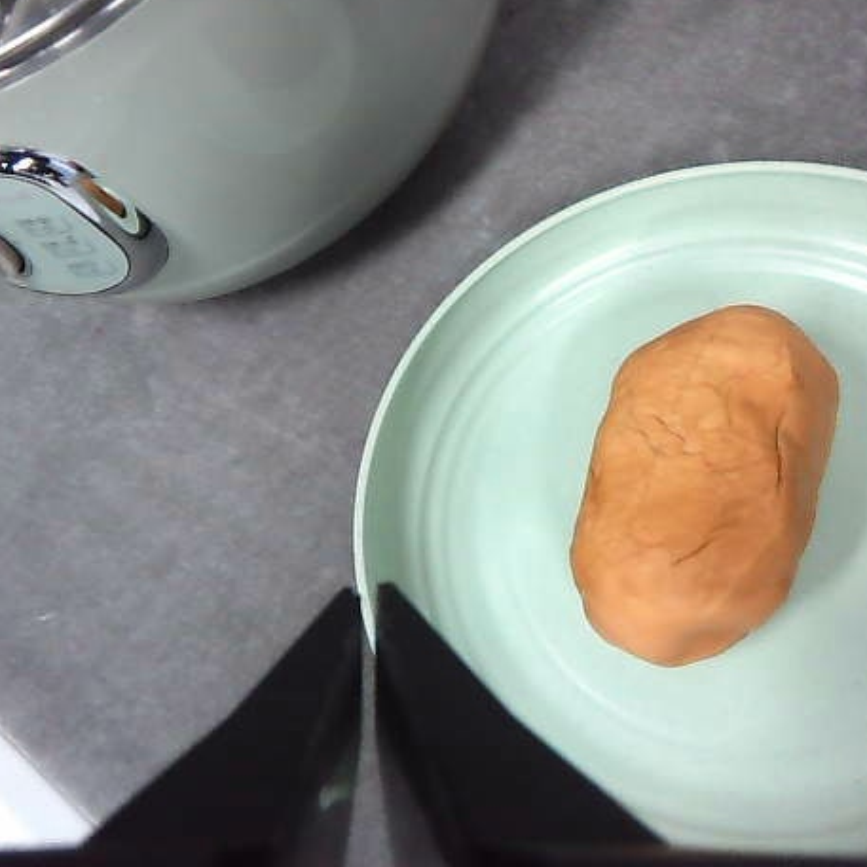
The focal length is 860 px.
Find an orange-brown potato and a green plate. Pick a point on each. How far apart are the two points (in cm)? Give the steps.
Orange-brown potato: pixel (718, 425), depth: about 19.5 cm
Green plate: pixel (807, 738), depth: about 21.4 cm
Offset across the image: about 8.3 cm
Depth offset = 21.4 - 19.5 = 1.9 cm
Straight-line distance = sqrt(offset across the image^2 + depth offset^2) = sqrt(8.3^2 + 1.9^2) = 8.5 cm
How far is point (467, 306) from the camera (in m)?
0.270
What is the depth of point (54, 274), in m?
0.288
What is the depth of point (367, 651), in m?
0.152
